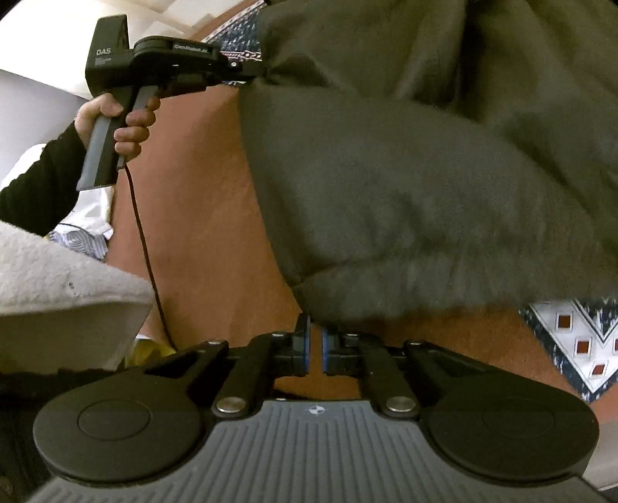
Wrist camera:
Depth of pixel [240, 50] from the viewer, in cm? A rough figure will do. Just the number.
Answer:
34
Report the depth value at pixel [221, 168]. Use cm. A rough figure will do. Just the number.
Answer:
29
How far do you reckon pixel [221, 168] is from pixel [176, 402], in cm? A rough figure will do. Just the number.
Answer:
28
